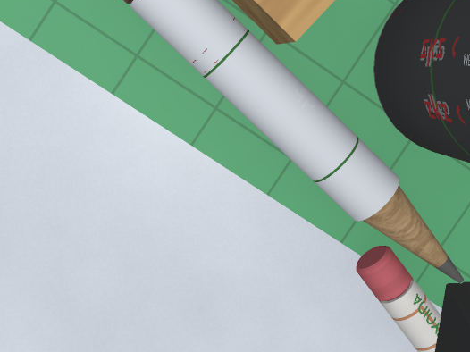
The marker seen at [264, 90] within 2 inches of the fingers' ends? (yes/no)
Answer:
no
if the hand moves 1.9 inches straight ahead, does it still fall short of the spot at [241, 249]
(yes/no)
Answer:
yes
so is the spot at [241, 249] left of the tool tip or what
(yes/no)
Answer:
no
Say whether the spot at [306, 266] is less than 3 inches from the pincer tips. (yes/no)
Answer:
no
